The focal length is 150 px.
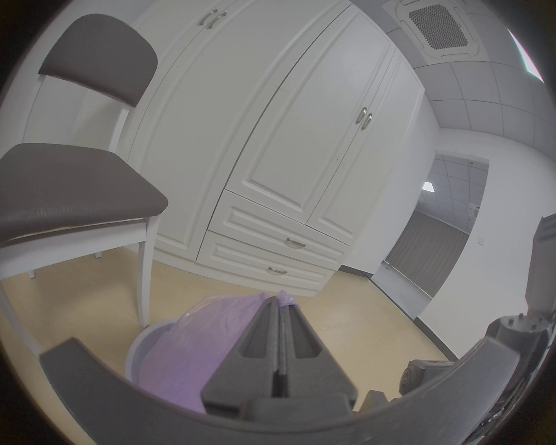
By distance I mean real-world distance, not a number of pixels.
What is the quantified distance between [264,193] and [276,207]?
3.22 inches

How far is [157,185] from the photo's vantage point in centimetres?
46.3

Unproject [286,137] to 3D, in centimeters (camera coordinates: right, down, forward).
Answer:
(3.3, -33.1, 53.1)

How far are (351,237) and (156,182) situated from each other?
0.99 metres

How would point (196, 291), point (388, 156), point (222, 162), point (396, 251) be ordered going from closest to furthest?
point (222, 162)
point (196, 291)
point (388, 156)
point (396, 251)

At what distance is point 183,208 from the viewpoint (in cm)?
52.6

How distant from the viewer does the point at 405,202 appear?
5.770ft

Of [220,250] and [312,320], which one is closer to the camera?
[220,250]

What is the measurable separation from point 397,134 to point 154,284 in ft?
4.72

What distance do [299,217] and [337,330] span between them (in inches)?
28.44

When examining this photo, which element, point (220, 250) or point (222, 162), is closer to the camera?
point (222, 162)

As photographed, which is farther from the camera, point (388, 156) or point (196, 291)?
point (388, 156)

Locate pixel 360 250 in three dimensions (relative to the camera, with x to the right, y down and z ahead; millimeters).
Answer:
(1069, 358, 1785)

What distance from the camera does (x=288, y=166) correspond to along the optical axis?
57.9cm

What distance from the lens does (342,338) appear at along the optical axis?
702 millimetres

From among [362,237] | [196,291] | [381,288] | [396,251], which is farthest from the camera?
[396,251]

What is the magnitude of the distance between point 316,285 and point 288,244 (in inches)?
16.37

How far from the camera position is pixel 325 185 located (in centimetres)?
66.1

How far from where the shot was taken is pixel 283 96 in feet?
1.52

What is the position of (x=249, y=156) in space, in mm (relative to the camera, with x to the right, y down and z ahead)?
(-104, -246, 524)

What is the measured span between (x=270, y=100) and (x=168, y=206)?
0.56 metres

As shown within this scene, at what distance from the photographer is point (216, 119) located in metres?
0.44

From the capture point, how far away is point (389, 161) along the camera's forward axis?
0.71 metres
